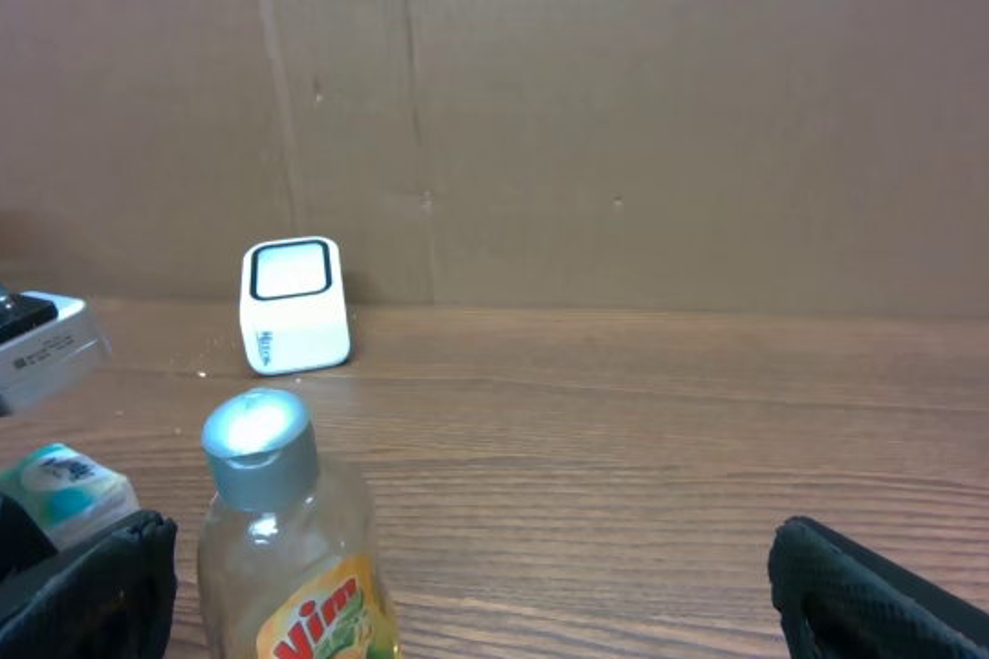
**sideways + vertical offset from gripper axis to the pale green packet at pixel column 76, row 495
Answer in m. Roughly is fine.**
Move the gripper 0.16 m left and 0.08 m down.

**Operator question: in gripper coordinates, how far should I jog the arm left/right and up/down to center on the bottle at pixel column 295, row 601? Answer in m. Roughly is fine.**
To center the bottle at pixel column 295, row 601 on the tool axis, the gripper moves 0.06 m left and 0.08 m down.

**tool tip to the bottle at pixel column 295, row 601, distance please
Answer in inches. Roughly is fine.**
4 in away.

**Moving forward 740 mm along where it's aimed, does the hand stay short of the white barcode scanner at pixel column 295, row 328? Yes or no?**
no

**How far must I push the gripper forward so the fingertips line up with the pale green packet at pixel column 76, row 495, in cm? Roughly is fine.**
10 cm in the pointing direction.

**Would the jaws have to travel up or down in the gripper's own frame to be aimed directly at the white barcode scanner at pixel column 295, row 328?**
Shift down.

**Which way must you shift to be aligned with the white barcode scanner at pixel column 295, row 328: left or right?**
Pretty sure it's left.

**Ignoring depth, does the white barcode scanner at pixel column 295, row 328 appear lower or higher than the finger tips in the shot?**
In the shot, the white barcode scanner at pixel column 295, row 328 appears higher than the finger tips.

